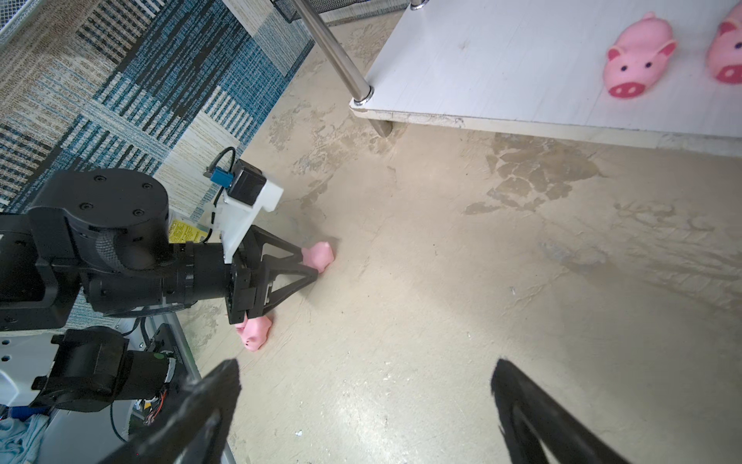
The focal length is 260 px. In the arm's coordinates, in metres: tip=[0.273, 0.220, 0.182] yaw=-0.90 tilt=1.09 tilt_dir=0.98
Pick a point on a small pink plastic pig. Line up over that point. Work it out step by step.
Small pink plastic pig: pixel (640, 53)
Spot straight below the gripper: (465, 387)
Error right in the picture ≈ 0.161 m
Error up in the picture ≈ 0.169 m
Picture right, in the arm's axes = (cos(yaw), sin(yaw)) = (cos(-0.90), sin(-0.90)) = (0.622, -0.783)
Picture up, in the arm's axes = (-sin(yaw), cos(yaw)) = (0.783, 0.622)
Move = error right × picture right + error up × picture up = 0.161 × (0.622, -0.783) + 0.169 × (0.783, 0.622) = (0.232, -0.021) m
Target = tip + move = (0.273, 0.220) + (0.232, -0.021) = (0.505, 0.199) m
Length of the move = √(0.232² + (-0.021)²) = 0.233 m
Lined up already (within 0.02 m)? 0.233 ≥ 0.02, so no
